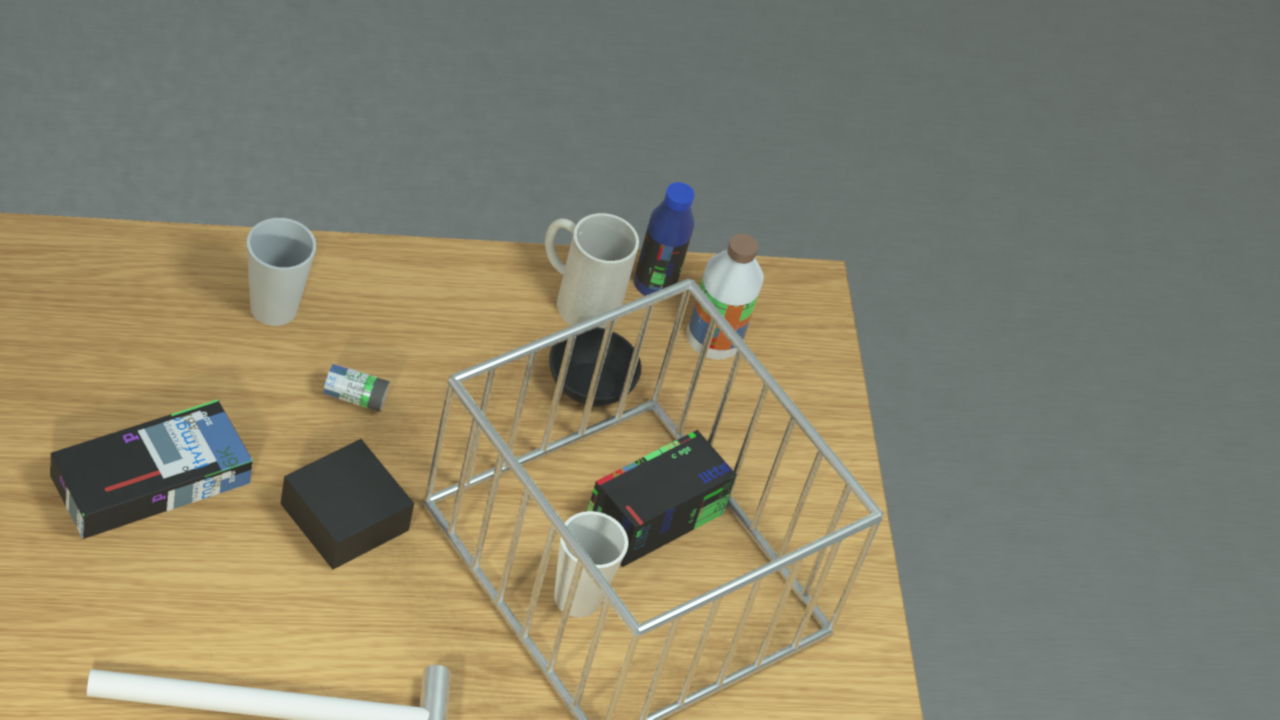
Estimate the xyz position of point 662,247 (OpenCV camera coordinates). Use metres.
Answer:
(0.024, -0.119, 2.869)

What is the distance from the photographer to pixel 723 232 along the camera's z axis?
427.1cm

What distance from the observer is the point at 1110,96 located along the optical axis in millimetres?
4635

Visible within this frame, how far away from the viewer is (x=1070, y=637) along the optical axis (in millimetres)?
3895

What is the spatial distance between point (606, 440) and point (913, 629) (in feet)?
3.858

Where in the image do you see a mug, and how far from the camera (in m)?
(593, 265), 2.807 m

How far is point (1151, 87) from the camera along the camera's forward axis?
15.318 feet

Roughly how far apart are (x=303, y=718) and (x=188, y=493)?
272 millimetres

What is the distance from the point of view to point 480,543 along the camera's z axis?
2.621 meters

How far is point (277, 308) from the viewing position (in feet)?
9.144

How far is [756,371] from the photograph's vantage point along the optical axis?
103.35 inches

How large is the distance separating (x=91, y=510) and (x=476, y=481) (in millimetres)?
386

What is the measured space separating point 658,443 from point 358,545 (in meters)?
0.354

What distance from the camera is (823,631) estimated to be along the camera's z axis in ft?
8.798

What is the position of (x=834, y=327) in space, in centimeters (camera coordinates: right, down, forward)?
(21.2, -3.5, 295.4)

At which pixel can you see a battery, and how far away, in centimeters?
[356,387], 274.5 centimeters

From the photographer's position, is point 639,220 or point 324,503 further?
point 639,220

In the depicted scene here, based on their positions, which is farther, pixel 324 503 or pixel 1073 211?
pixel 1073 211

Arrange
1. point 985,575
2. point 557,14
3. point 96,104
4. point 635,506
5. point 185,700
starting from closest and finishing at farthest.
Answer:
1. point 185,700
2. point 635,506
3. point 985,575
4. point 96,104
5. point 557,14
